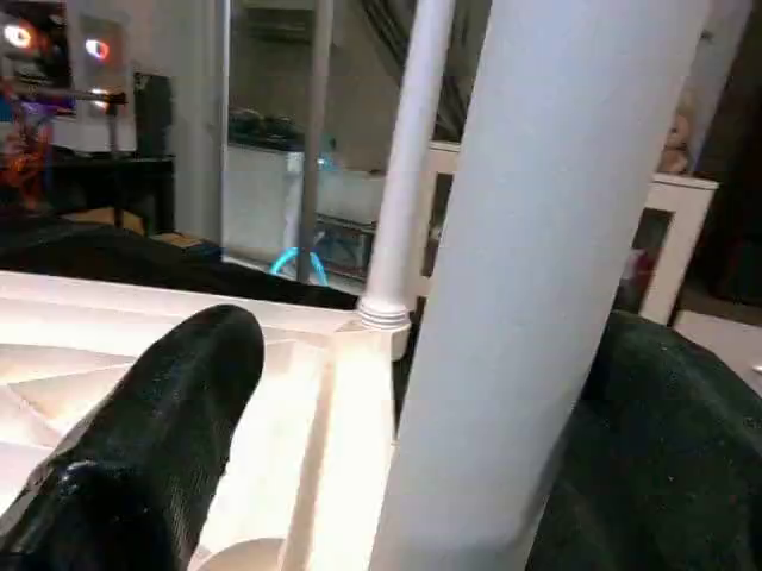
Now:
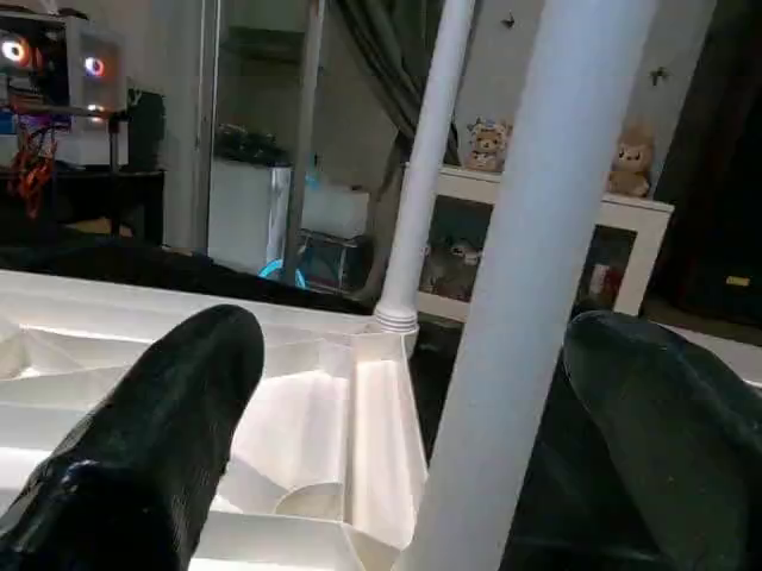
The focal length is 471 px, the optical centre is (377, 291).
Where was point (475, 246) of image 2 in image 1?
hidden
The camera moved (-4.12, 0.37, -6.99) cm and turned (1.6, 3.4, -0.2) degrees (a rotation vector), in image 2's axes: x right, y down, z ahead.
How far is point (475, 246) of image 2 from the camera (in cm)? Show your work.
Match in image 1: hidden, so can't triangulate
Depth by eye ≈ 129.4 cm
